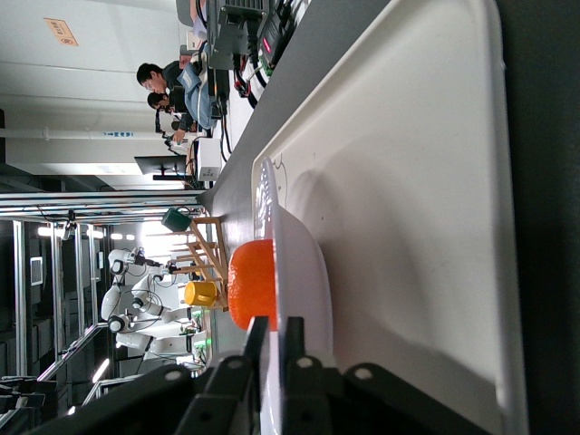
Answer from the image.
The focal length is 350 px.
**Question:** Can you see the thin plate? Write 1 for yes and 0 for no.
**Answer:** 1

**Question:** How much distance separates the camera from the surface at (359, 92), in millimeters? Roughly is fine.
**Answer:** 186

